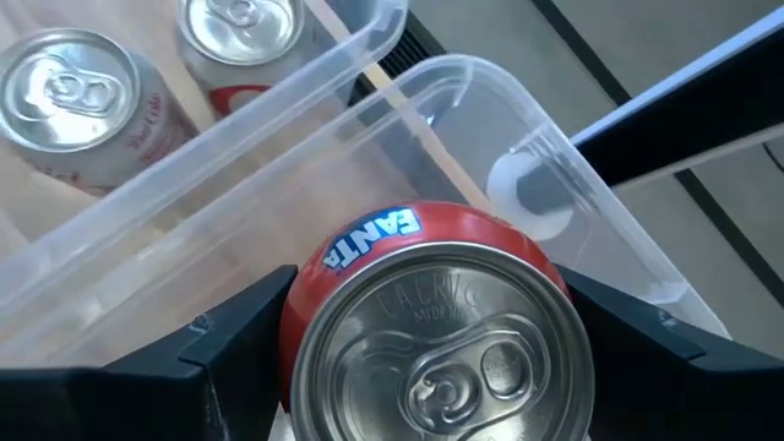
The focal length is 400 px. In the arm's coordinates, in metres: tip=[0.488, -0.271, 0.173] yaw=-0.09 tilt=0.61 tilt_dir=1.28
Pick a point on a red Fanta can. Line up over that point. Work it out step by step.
Red Fanta can: at (428, 331)
Going straight down, the gripper lands at: (427, 287)
Error right in the image ≈ -0.007 m
Error up in the image ≈ -0.010 m
Image right, in the arm's axes = (cos(yaw), sin(yaw)) = (cos(-0.09), sin(-0.09)) = (0.996, -0.090)
Image up, in the arm's axes = (-sin(yaw), cos(yaw)) = (0.090, 0.996)
Move = error right * image right + error up * image up = -0.007 * (0.996, -0.090) + (-0.010) * (0.090, 0.996) = (-0.008, -0.009) m
Target = tip + move = (0.488, -0.271) + (-0.008, -0.009) = (0.480, -0.280) m
Length of the move = sqrt((-0.008)^2 + (-0.009)^2) = 0.012 m
Already lined up (within 0.02 m)? 0.012 < 0.02, so yes
